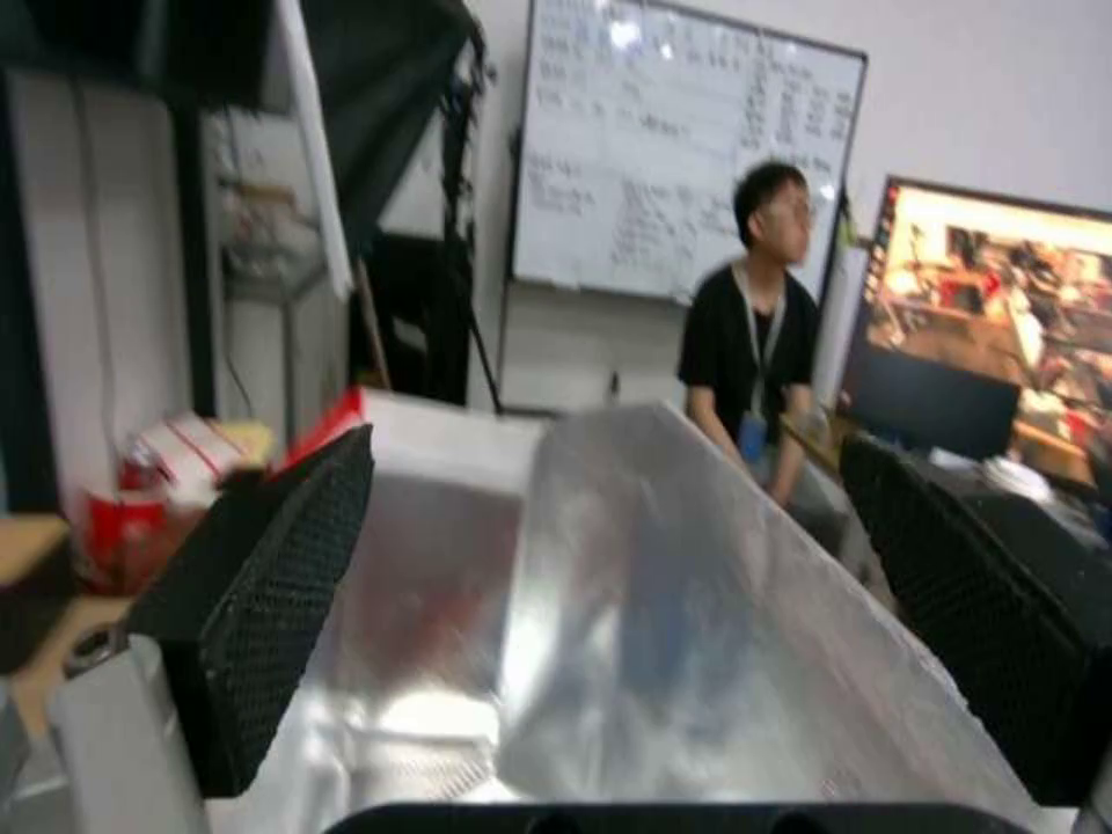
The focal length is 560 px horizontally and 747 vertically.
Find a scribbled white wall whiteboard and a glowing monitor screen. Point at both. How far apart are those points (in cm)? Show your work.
Scribbled white wall whiteboard: pixel (683, 163), depth: about 235.8 cm
Glowing monitor screen: pixel (996, 349), depth: about 100.9 cm
Offset in the image plane: about 75.9 cm
Depth offset = 235.8 - 100.9 = 134.9 cm
Straight-line distance = sqrt(offset in the image plane^2 + depth offset^2) = sqrt(75.9^2 + 134.9^2) = 154.8 cm
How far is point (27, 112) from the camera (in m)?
0.68
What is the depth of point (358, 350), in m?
2.46
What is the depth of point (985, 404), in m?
1.03
